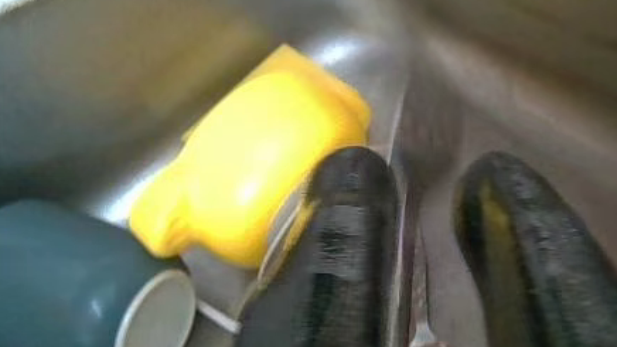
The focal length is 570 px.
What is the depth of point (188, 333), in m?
0.307
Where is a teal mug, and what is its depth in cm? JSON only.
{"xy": [48, 299], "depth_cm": 25.4}
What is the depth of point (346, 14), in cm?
38.4
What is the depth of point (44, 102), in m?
0.289
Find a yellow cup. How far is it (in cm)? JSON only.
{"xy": [246, 159], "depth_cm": 25.5}
